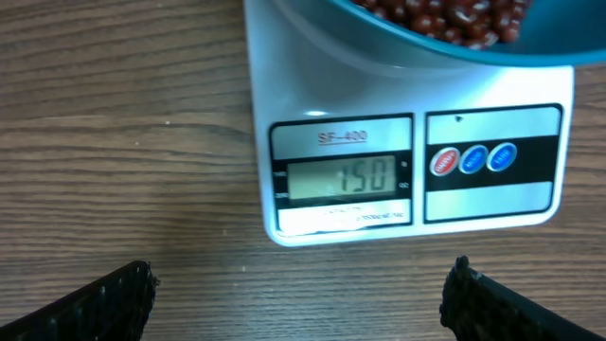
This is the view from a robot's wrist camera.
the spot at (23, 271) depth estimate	6.4 inches
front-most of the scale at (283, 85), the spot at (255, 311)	the scale at (283, 85)
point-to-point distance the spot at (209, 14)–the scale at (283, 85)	2.3 inches
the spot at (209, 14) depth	6.2 inches
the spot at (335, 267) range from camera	6.7 inches
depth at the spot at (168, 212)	6.5 inches
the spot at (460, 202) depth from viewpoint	6.1 inches
